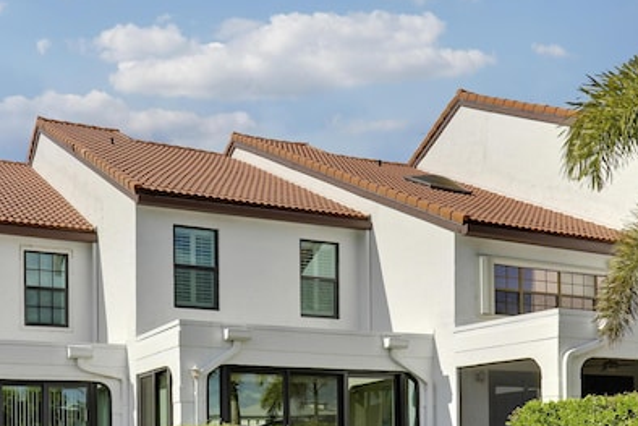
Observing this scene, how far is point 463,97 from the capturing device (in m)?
31.6

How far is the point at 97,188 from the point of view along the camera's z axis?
26580 millimetres

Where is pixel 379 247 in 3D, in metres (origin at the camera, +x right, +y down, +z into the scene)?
(1.28, 0.72, 27.02)

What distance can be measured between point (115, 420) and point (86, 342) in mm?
2207

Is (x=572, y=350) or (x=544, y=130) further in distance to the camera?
(x=544, y=130)

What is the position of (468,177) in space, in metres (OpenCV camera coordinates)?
(3.67, -0.87, 31.50)

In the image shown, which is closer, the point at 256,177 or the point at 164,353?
the point at 164,353

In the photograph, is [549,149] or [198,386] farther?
[549,149]

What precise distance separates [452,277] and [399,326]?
75.0 inches

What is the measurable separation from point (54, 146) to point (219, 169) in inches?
153

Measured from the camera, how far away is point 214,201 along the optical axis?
83.7 ft

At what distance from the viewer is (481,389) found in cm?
2520

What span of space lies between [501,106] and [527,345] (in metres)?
9.07

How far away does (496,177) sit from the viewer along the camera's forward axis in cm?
3074

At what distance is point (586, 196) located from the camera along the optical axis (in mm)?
28816

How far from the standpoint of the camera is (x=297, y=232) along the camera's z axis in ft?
88.2

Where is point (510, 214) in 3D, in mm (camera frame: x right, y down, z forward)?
(4064, 34, 27262)

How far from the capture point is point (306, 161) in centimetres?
2900

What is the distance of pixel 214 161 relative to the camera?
3102 centimetres

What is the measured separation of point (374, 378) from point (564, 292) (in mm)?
4856

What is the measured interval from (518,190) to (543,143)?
1268mm
